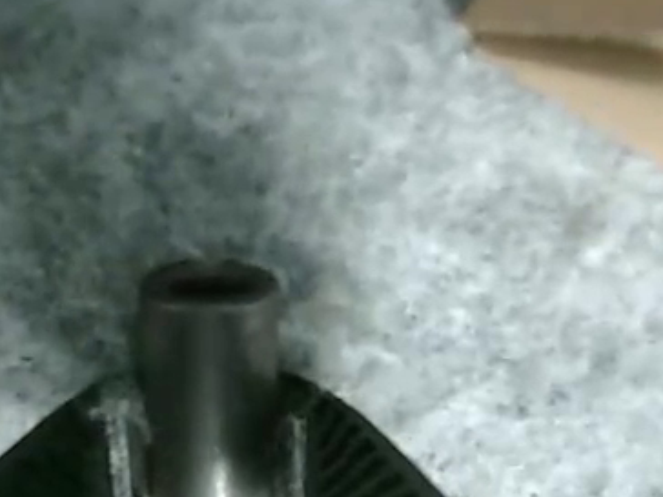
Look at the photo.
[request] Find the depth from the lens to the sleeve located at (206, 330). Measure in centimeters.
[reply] Around 9.2 centimeters.
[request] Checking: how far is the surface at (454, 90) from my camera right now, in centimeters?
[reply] 10.1 centimeters.
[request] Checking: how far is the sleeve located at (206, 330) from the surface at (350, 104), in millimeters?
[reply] About 32 millimeters apart.
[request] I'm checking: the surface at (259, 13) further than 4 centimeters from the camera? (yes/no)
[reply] Yes.
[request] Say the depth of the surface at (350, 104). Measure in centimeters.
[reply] About 10.0 centimeters.
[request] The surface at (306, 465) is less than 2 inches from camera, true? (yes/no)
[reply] No.
